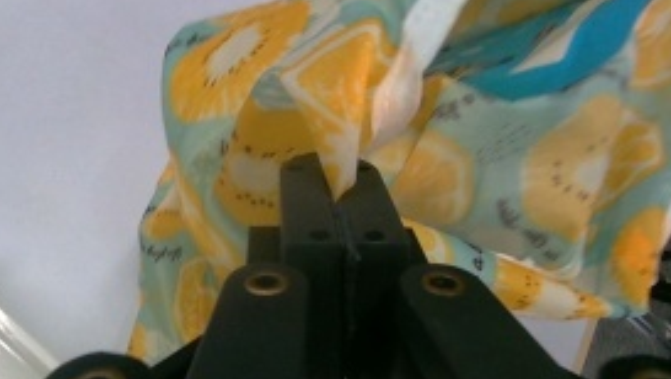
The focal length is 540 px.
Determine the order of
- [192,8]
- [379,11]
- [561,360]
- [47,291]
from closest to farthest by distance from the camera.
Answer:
1. [379,11]
2. [47,291]
3. [192,8]
4. [561,360]

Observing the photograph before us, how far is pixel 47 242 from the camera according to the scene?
0.290 m

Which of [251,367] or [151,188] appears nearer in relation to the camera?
[251,367]

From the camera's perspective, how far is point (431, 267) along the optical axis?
0.078m

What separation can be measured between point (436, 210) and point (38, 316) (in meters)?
0.229

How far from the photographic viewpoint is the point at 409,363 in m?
0.075

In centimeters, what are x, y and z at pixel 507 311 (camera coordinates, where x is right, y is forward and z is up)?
(2.1, 6.9, -1.5)

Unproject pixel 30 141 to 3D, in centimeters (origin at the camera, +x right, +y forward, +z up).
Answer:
(-18.6, 30.4, 2.9)

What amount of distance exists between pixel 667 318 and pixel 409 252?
1766 millimetres

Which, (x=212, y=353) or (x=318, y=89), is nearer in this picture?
(x=212, y=353)

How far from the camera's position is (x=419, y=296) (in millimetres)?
72

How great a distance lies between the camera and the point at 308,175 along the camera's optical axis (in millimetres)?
105

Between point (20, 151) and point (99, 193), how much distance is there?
5.3 cm

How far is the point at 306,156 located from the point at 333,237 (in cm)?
3.7

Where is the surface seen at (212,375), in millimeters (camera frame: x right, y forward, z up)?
(-13, 56, -20)

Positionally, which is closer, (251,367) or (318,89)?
(251,367)

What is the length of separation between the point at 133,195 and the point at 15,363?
0.371ft

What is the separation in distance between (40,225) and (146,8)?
0.181m

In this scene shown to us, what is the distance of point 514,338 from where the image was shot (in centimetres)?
6.5

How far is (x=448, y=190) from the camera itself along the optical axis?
0.525 ft

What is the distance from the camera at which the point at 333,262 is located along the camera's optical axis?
8.1 centimetres

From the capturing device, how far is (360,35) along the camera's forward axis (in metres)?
0.106

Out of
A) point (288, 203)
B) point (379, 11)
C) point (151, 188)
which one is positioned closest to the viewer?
point (288, 203)
